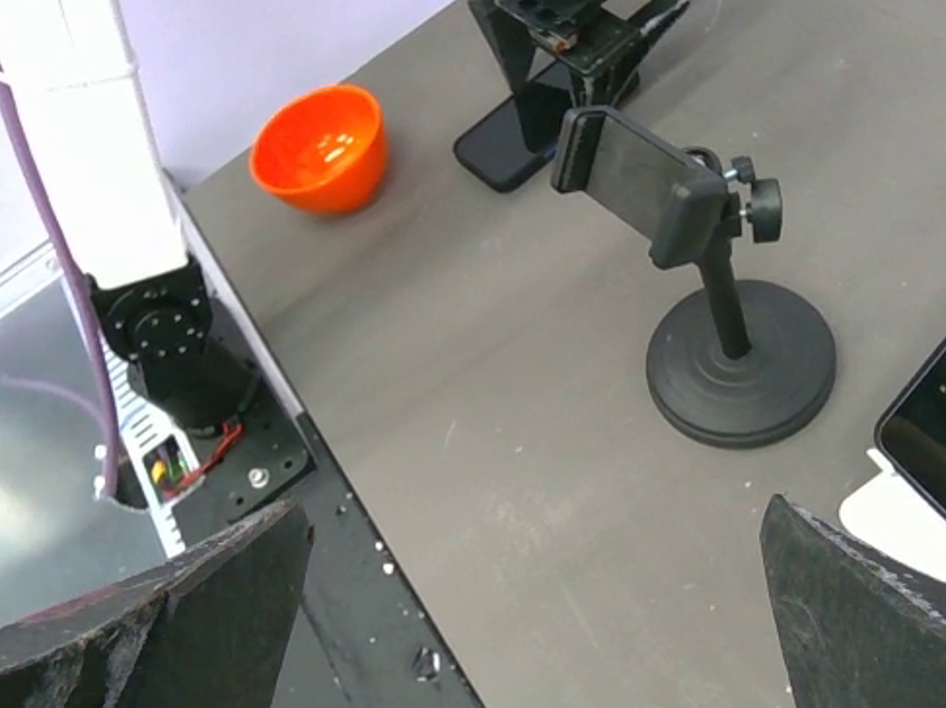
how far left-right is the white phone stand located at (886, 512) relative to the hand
17.9 cm to the right
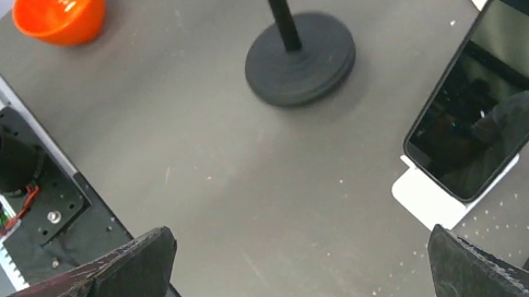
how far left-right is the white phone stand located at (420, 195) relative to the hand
10.4 cm to the right
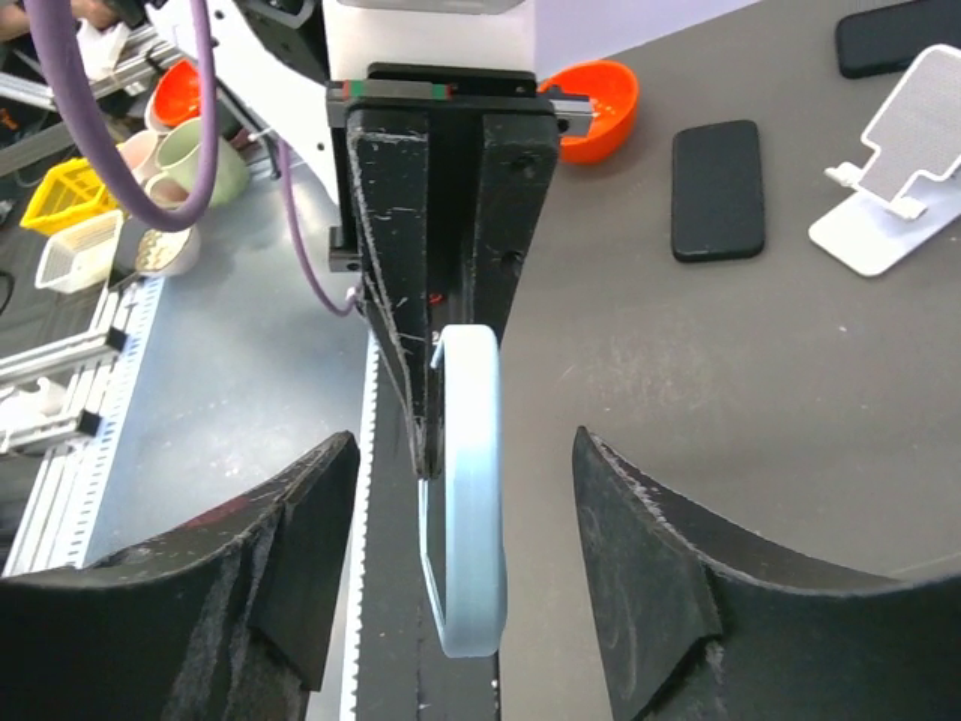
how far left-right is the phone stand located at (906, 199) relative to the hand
30.0 cm to the right
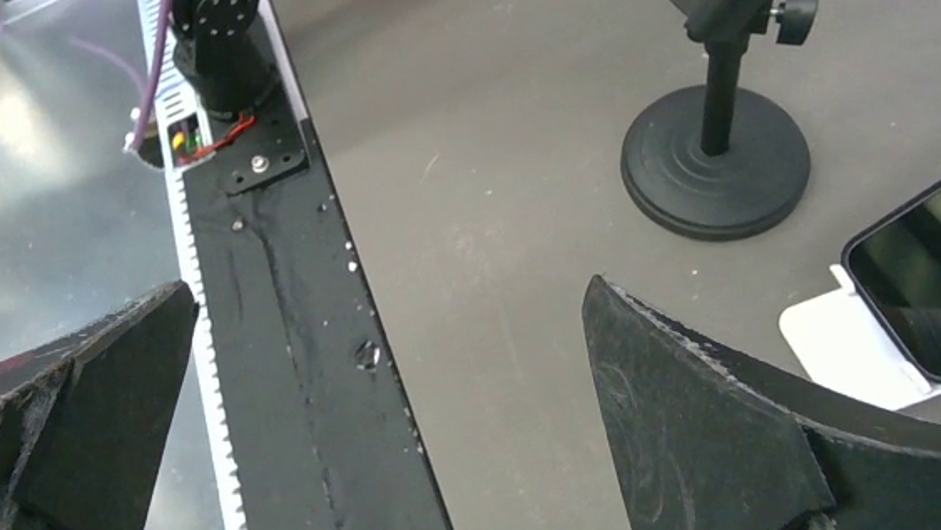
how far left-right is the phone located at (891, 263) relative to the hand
23.0 cm to the right
